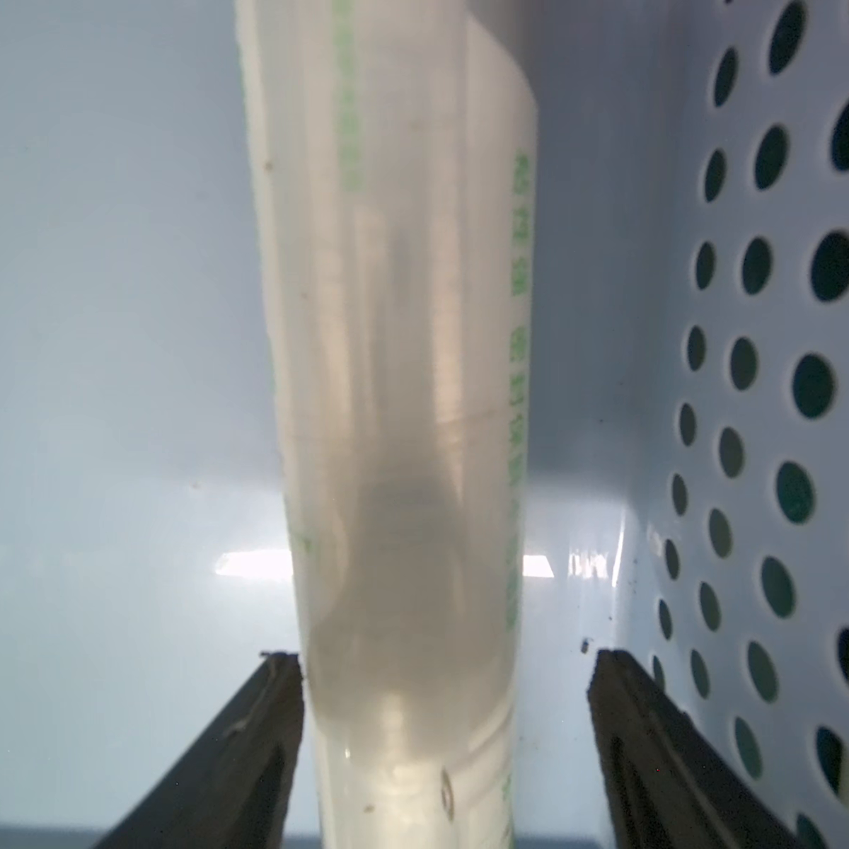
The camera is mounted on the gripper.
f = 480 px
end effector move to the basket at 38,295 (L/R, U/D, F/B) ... left 10.1 centimetres / up 6.1 centimetres / forward 5.1 centimetres
